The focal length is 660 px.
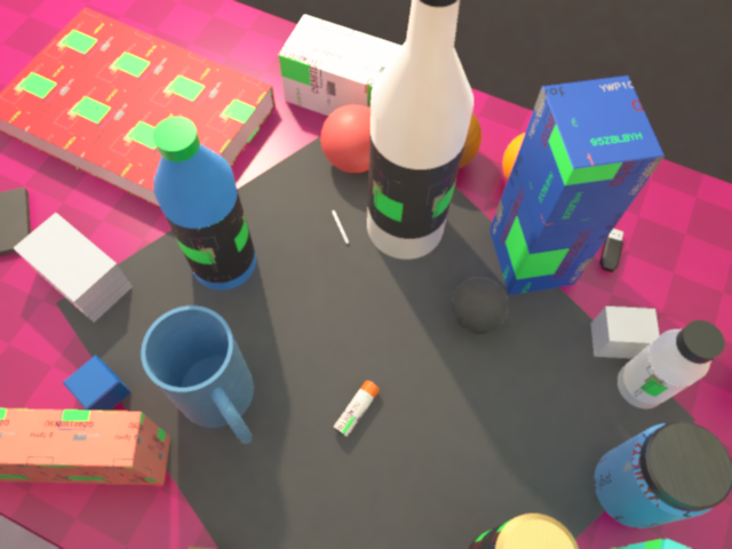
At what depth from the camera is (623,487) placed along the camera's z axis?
1.602ft

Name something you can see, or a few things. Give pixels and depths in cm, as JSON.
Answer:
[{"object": "jar", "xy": [663, 475], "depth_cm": 44.8}, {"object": "block", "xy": [623, 332], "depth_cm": 56.7}, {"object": "ball", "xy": [348, 138], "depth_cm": 63.0}, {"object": "battery", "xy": [356, 408], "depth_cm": 56.1}]

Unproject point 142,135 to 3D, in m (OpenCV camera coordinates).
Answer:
(-0.224, -0.139, 0.660)

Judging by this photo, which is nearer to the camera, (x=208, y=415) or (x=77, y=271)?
(x=208, y=415)

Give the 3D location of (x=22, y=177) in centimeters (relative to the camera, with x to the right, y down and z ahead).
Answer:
(-35.2, -9.9, 67.6)

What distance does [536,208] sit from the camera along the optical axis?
1.699 feet

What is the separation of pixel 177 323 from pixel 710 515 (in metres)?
0.458

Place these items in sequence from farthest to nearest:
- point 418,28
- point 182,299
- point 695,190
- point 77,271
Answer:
point 695,190 → point 182,299 → point 77,271 → point 418,28

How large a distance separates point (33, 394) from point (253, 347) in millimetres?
193

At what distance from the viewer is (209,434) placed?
1.851 ft

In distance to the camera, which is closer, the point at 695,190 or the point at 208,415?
the point at 208,415

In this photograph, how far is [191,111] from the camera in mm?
675

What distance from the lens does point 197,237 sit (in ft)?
1.746

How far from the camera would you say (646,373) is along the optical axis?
53.3 cm

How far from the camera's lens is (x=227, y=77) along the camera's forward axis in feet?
2.281

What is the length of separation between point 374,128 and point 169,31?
39.5cm

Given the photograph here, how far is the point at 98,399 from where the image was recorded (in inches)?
21.37

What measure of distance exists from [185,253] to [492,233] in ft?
0.955
